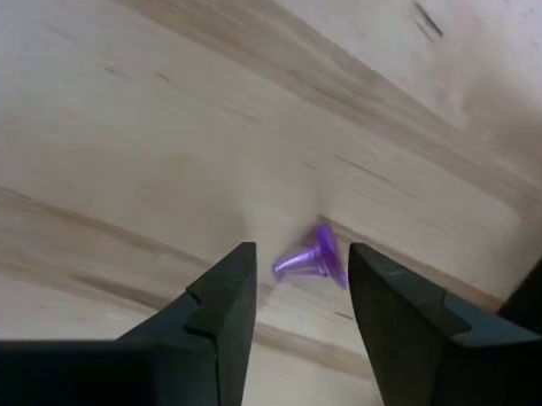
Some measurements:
**So which is further, point (47, 138) or point (271, 268)?**
That would be point (271, 268).

**the camera and point (487, 201) less than 20 cm apart? Return a boolean.**
true

**Length of the straight line joining point (487, 201) and point (68, 163) (cm)?**
~13.1 cm

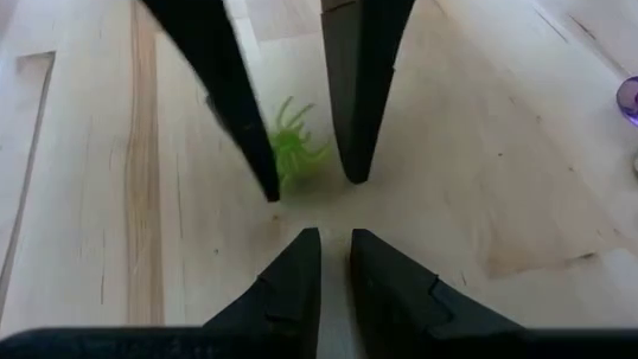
**So which is further, point (428, 32) or point (453, 216)?**
That would be point (428, 32).

**the camera and point (246, 357) less than 1.9 cm apart? Return a boolean.**
false

**Length of the straight line joining point (49, 256) and point (246, 357) (cm)?**
~10.5 cm

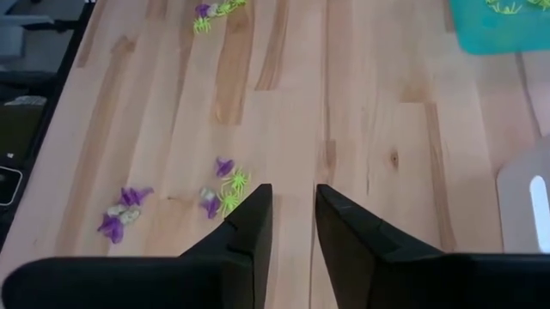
**So which is further, point (69, 246) or point (196, 37)?**
That would be point (196, 37).

**the camera and point (325, 78) less than 20 cm apart? Return a boolean.**
false

**Length of the straight line joining point (330, 236) and point (184, 93) (cm)?**
~32.3 cm

